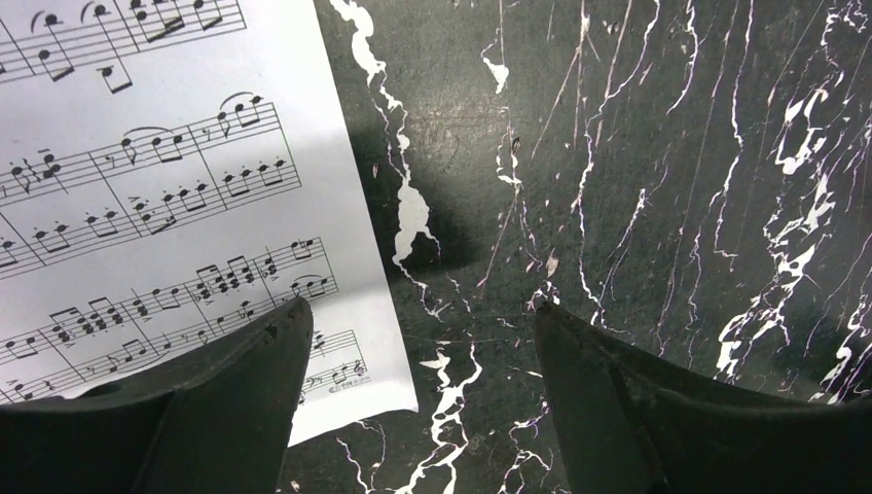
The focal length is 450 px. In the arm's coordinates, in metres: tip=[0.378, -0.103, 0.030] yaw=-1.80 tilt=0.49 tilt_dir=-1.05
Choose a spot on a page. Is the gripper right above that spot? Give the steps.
Page: at (186, 218)
Where the gripper would land: (407, 281)
Error right in the picture ≈ -0.063 m
Error up in the picture ≈ 0.038 m
Picture right, in the arm's axes = (cos(yaw), sin(yaw)) = (cos(-1.80), sin(-1.80)) = (-0.227, -0.974)
Picture up, in the arm's axes = (-sin(yaw), cos(yaw)) = (0.974, -0.227)
Move = error right × picture right + error up × picture up = -0.063 × (-0.227, -0.974) + 0.038 × (0.974, -0.227) = (0.051, 0.053) m
Target = tip + move = (0.378, -0.103) + (0.051, 0.053) = (0.429, -0.050) m
Distance to move = √(0.051² + 0.053²) = 0.074 m
Lined up (within 0.02 m)? 0.074 ≥ 0.02, so no
